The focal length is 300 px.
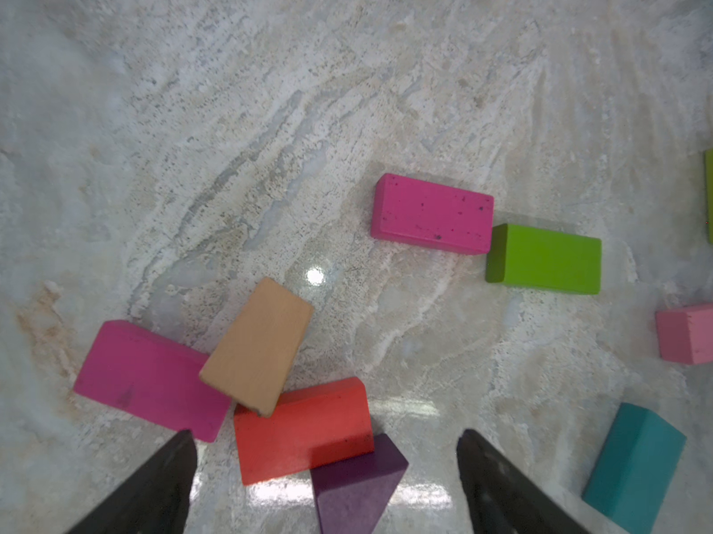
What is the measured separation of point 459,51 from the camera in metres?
0.182

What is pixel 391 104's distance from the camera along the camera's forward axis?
0.169 metres

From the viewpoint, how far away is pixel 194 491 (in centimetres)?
13.1

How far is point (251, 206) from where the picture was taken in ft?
0.476

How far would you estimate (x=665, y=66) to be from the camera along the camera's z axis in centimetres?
22.3

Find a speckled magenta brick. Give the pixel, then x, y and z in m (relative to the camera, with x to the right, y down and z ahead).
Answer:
(432, 214), at (0.037, -0.024, 0.154)

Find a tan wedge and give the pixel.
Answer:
[257, 345]

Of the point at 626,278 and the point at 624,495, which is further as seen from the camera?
the point at 626,278

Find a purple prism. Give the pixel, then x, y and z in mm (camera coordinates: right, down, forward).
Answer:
(358, 489), at (0, 88, 125)

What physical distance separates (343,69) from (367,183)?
0.059 meters

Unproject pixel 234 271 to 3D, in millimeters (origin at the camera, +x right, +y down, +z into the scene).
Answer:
(-60, 2, 141)

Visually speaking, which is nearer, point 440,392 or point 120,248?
point 120,248

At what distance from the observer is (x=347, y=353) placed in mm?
153

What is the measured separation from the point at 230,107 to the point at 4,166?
0.101 m

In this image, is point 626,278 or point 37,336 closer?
point 37,336

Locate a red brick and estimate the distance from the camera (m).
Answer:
(303, 430), 0.132 m

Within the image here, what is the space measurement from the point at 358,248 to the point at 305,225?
3.0cm

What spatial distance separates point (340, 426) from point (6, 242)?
166 mm

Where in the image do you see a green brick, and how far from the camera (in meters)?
(543, 259), 0.169 meters

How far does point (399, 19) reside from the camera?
0.569ft

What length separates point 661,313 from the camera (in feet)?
0.670

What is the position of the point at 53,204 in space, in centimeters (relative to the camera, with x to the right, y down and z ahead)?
(-13.6, -2.6, 12.2)
